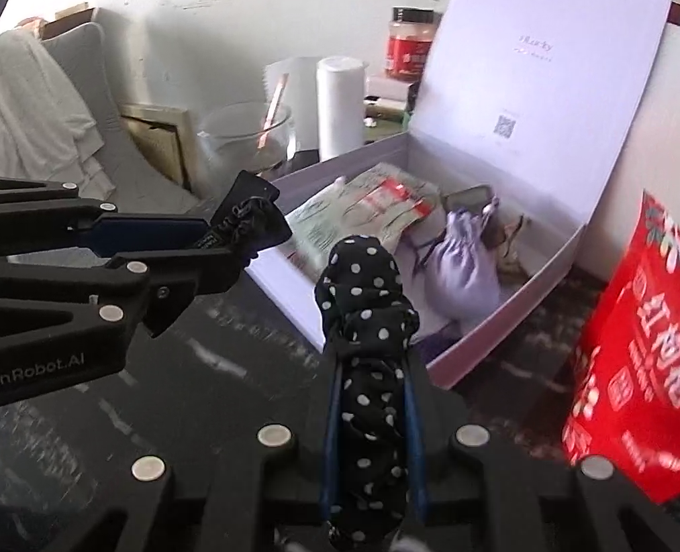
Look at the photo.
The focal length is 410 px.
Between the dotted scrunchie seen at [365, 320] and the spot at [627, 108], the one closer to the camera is the dotted scrunchie seen at [365, 320].
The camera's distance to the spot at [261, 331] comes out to thirty-two centimetres.
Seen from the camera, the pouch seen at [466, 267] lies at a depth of twenty-eight centimetres.
